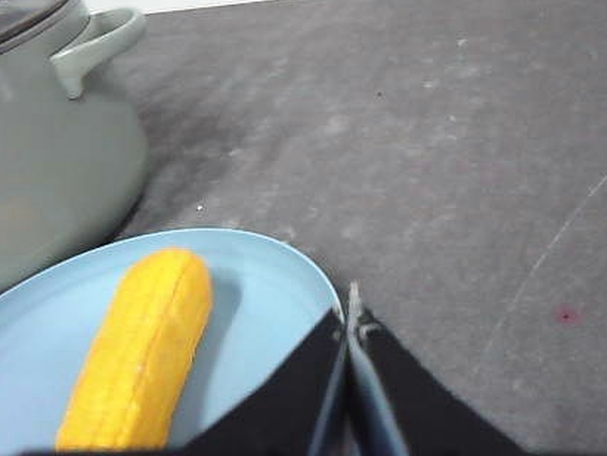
Input: When you look at this photo, can you tell me which of the two, pixel 197,49 or the plate @ 0,375, is positioned farther away from the camera that took it?
Output: pixel 197,49
Input: Find the distance between pixel 65,424 and the camera. Give it in m. Digits only.
Output: 0.254
Input: Pick the nearer of pixel 83,115 and pixel 369,64.
Output: pixel 83,115
Input: Find the depth of pixel 176,98. Give it in m. Digits only.
Output: 0.596
Input: From where the camera stands, is pixel 18,253 or pixel 127,388 closer?
Output: pixel 127,388
Input: what is distance between pixel 176,98 and the plate @ 0,375
Give it in m. Digits only.
Output: 0.324
